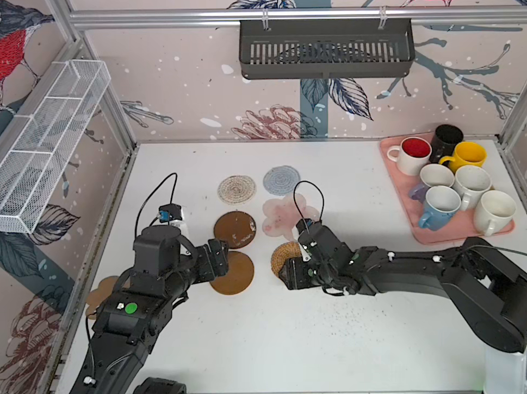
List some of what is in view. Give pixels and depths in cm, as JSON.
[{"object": "beige woven round coaster", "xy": [235, 188], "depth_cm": 111.0}, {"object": "blue woven round coaster", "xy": [280, 179], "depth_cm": 112.6}, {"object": "white mug red inside", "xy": [413, 152], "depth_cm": 111.4}, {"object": "black mug", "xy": [445, 140], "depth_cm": 109.7}, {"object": "small white cup", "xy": [433, 174], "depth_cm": 104.7}, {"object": "white mug", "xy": [470, 180], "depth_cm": 104.9}]
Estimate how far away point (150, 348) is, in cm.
53.1
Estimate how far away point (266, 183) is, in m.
1.12
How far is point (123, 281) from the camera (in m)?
0.57
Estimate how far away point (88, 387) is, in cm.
45.7
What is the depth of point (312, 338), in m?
0.86
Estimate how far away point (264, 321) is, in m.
0.88
